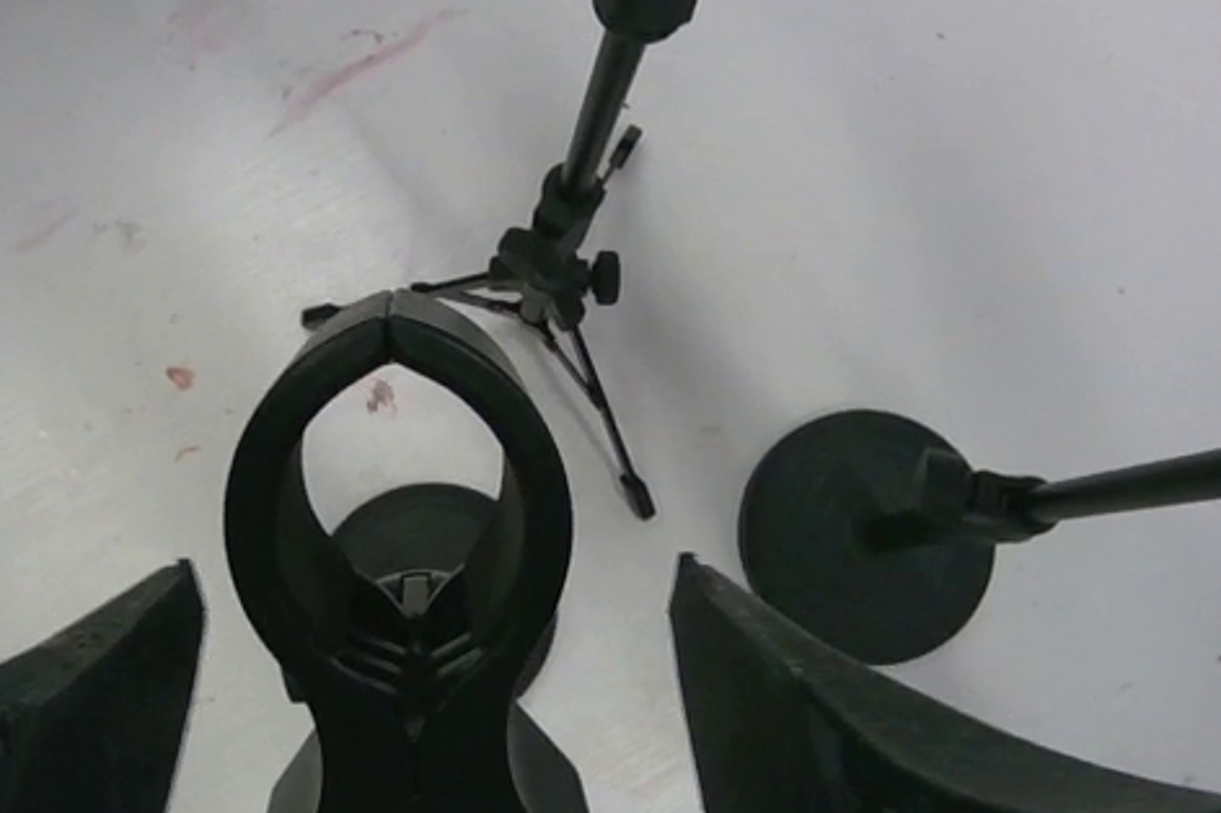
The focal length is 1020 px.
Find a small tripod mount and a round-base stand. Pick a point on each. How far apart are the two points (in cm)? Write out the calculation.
Small tripod mount: pixel (870, 526), depth ≈ 44.6 cm
Round-base stand: pixel (880, 604), depth ≈ 44.8 cm
Offset across the image ≈ 3.5 cm
Depth offset = 44.8 - 44.6 = 0.2 cm
Straight-line distance = sqrt(offset across the image^2 + depth offset^2) = sqrt(3.5^2 + 0.2^2) = 3.5 cm
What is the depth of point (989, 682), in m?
0.46
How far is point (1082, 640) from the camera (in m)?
0.47
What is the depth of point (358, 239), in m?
0.48
